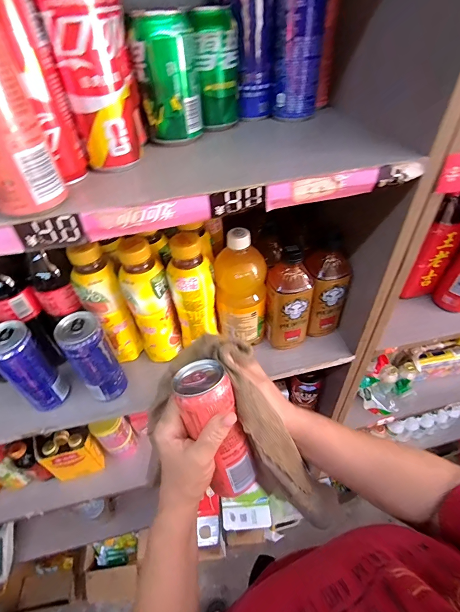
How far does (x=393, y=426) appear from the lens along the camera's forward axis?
38.28 inches

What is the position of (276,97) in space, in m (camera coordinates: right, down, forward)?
(0.059, -0.265, 0.410)

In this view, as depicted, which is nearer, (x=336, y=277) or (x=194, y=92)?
(x=194, y=92)

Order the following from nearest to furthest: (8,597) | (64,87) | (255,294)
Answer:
(64,87) → (255,294) → (8,597)

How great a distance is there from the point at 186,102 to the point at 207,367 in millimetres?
285

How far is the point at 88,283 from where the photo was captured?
0.424m

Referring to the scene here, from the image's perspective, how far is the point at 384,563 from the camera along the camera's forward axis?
26.6cm

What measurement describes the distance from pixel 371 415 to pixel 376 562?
1.783ft

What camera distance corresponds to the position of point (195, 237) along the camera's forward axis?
415 mm

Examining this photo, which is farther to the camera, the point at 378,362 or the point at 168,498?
the point at 378,362

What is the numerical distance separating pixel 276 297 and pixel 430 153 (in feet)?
0.809

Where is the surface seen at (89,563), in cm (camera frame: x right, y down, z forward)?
(-45.2, 82.8, 103.4)

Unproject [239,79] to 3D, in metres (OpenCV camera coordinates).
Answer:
(0.012, -0.283, 0.402)

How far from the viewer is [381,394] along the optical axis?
748 millimetres

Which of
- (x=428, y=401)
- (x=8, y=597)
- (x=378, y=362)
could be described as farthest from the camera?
(x=8, y=597)

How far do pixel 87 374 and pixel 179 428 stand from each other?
7.87 inches

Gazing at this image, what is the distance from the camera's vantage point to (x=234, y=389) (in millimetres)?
316

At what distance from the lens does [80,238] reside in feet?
0.943

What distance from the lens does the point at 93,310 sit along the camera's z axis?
0.451 m

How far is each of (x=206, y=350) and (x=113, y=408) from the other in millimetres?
252

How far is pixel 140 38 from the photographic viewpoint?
0.311m

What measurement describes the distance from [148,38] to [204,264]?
0.793ft

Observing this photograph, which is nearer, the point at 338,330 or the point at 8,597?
the point at 338,330
